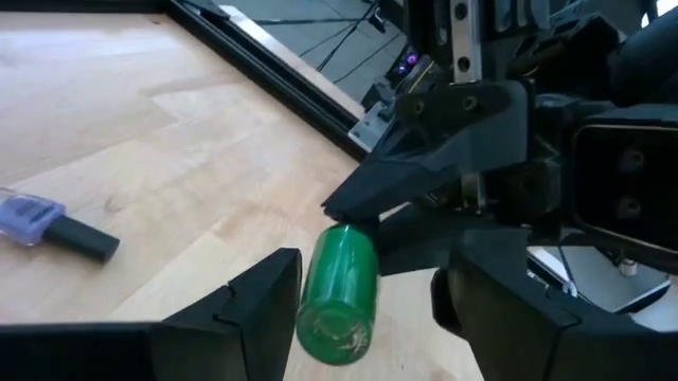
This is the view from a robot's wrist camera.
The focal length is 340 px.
Operator: Tell me the distance from the viewpoint to the lilac nail polish bottle.
a) 0.174 meters
b) 0.308 meters
Robot: a)
Operator: Work out how far left or right the lilac nail polish bottle is from the claw.
a) right: 0.167 meters
b) left: 0.167 meters
Robot: b)
